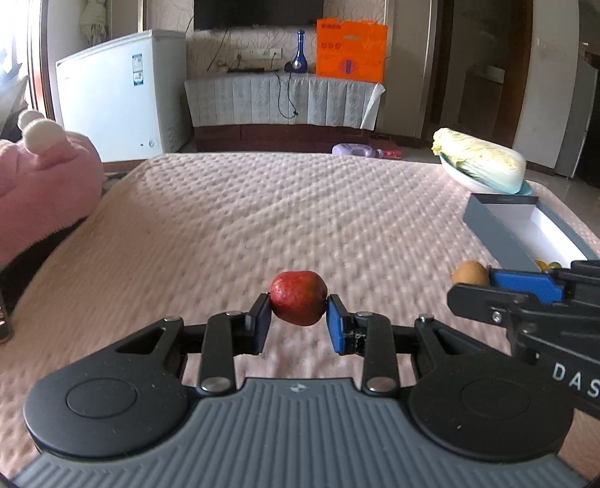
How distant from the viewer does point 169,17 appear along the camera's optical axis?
1.466 meters

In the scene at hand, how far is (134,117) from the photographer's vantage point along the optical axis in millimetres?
1378

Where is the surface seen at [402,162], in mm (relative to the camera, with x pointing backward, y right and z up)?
(-504, 200, 141)

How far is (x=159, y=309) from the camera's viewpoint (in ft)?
0.698

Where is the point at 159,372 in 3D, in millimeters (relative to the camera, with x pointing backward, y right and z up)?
(-60, -36, -36)

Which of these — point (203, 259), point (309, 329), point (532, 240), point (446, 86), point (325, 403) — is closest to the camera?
point (325, 403)

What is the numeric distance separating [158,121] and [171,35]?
60.7 cm

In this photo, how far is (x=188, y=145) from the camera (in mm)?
1829

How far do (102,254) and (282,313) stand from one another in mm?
241

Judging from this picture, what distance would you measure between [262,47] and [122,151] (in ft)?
3.981

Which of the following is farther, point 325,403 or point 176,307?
point 176,307

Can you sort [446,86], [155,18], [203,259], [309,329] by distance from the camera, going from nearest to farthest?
[309,329] < [203,259] < [155,18] < [446,86]

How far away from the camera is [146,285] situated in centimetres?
23.2

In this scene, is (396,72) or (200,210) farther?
(396,72)

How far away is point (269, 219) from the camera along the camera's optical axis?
328 mm

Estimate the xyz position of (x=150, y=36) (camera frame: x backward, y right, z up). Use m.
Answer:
(-1.088, -0.821, 1.096)

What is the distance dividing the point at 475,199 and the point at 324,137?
4.889 feet

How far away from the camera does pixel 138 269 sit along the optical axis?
24.7 cm

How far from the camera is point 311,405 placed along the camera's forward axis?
0.052m

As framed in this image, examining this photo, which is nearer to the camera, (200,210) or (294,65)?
(200,210)

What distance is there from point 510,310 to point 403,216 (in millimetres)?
264

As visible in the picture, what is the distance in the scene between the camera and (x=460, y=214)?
360 mm

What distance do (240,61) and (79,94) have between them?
1.184 metres
